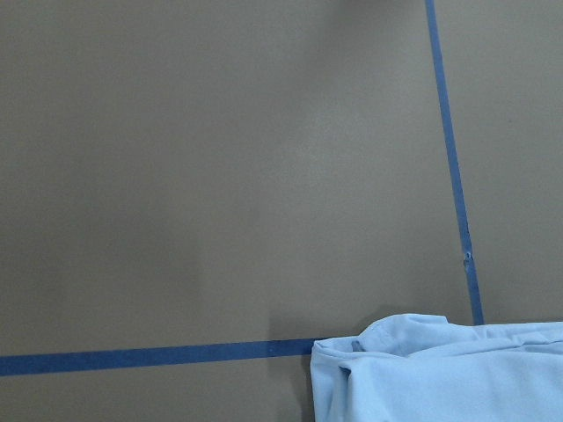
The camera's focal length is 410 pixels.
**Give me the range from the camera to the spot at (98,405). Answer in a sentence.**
The spot at (98,405) sits about 0.223 meters away.

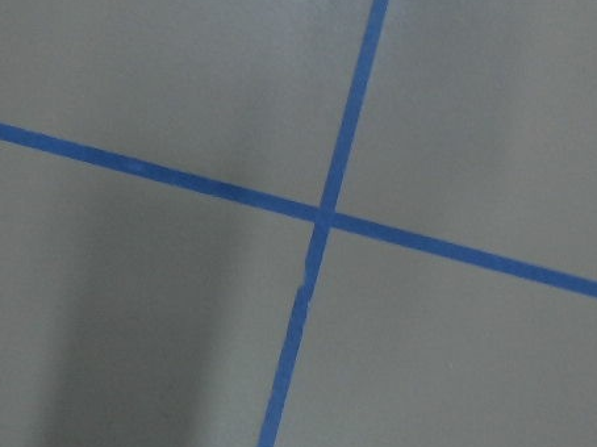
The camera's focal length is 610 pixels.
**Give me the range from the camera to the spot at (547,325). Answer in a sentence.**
The spot at (547,325) sits about 0.382 meters away.

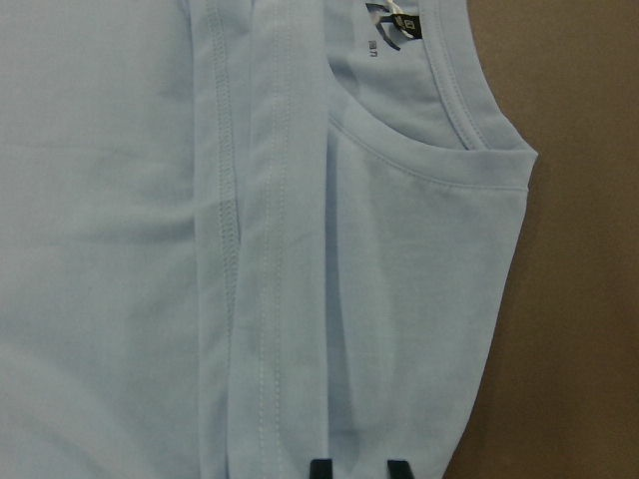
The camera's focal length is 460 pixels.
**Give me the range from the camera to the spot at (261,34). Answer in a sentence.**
The spot at (261,34) sits about 0.251 meters away.

